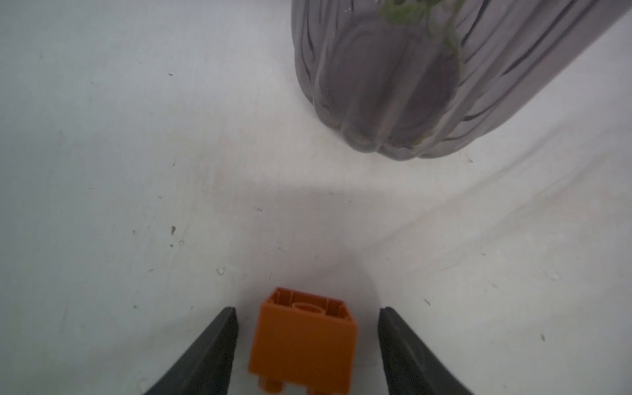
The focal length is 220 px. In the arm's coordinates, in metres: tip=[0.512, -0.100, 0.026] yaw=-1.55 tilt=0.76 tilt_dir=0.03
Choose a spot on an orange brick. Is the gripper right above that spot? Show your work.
Orange brick: pixel (302, 339)
Spot straight below the gripper: (311, 320)
Error right in the image ≈ -0.003 m
Error up in the image ≈ -0.001 m
Image right, in the arm's axes = (cos(yaw), sin(yaw)) = (cos(-1.55), sin(-1.55)) = (0.021, -1.000)
Image up, in the arm's axes = (-sin(yaw), cos(yaw)) = (1.000, 0.021)
Move = error right · image right + error up · image up = -0.003 · (0.021, -1.000) + (-0.001) · (1.000, 0.021) = (-0.001, 0.003) m
New position = tip + move = (0.512, -0.100) + (-0.001, 0.003) = (0.511, -0.097) m
Length of the move = √((-0.001)² + 0.003²) = 0.003 m
Lined up (within 0.02 m)? 0.003 < 0.02, so yes
